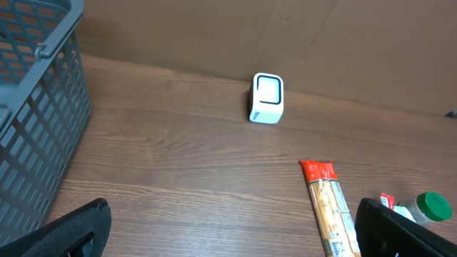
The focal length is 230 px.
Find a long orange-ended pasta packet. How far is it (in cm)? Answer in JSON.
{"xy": [335, 222], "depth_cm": 52.1}
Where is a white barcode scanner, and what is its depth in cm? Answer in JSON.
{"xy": [265, 97], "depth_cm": 64.4}
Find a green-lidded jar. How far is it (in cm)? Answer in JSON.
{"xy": [429, 208], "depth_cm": 54.0}
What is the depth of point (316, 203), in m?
0.556
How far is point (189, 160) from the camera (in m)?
0.562
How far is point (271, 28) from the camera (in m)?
0.615
